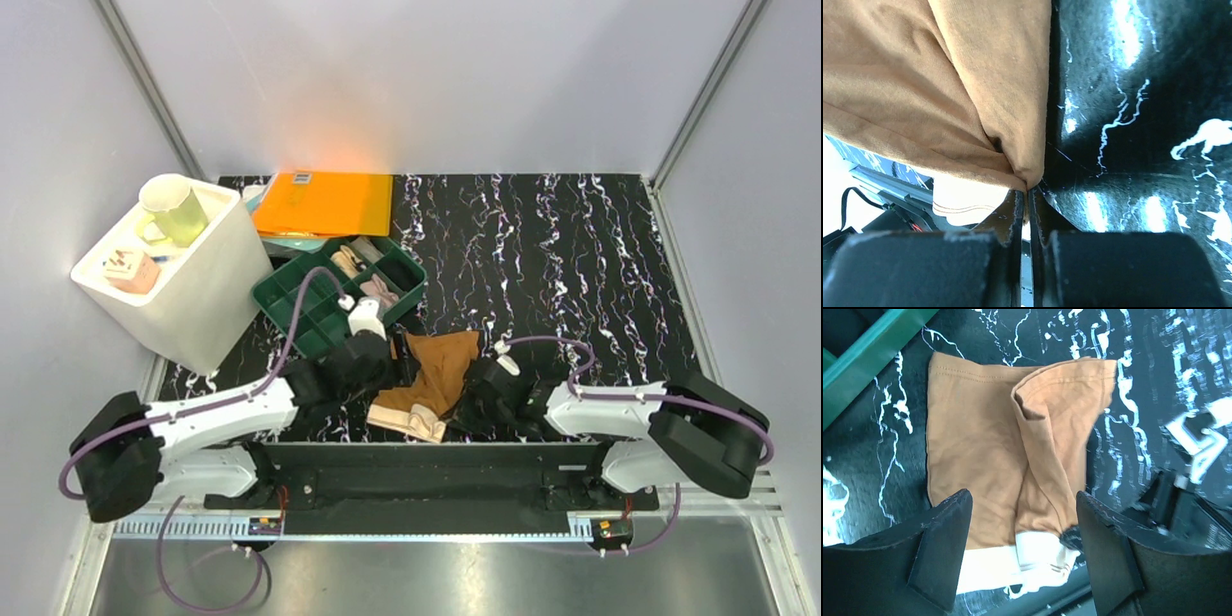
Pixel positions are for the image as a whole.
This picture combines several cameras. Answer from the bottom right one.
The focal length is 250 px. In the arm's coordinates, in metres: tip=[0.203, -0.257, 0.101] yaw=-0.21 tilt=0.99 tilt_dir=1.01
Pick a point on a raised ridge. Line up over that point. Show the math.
Raised ridge: pixel (1043, 468)
Where the gripper would land: (979, 488)
Offset right in the image ≈ 0.054 m
Offset up in the image ≈ 0.019 m
Image right, in the arm's axes = (cos(yaw), sin(yaw)) = (cos(-0.21), sin(-0.21)) = (0.978, -0.208)
Image up, in the arm's axes = (-sin(yaw), cos(yaw)) = (0.208, 0.978)
Move = offset right × image right + offset up × image up = 0.054 × (0.978, -0.208) + 0.019 × (0.208, 0.978) = (0.057, 0.007) m
Target = tip + move = (0.203, -0.257) + (0.057, 0.007) = (0.260, -0.250) m
Length of the move = √(0.057² + 0.007²) = 0.057 m
Lined up before the move (within 0.02 m)? 0.057 ≥ 0.02, so no
